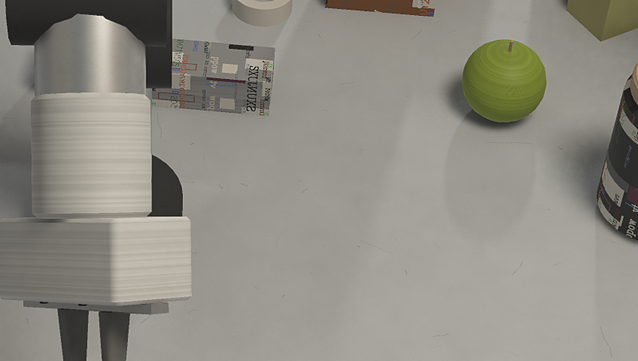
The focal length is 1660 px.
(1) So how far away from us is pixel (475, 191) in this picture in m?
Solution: About 1.32 metres
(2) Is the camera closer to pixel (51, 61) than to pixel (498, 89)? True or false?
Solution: True
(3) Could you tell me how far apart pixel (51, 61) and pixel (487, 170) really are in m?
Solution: About 0.50 metres
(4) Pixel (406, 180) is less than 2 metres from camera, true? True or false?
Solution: True
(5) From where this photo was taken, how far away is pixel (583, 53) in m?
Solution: About 1.45 metres
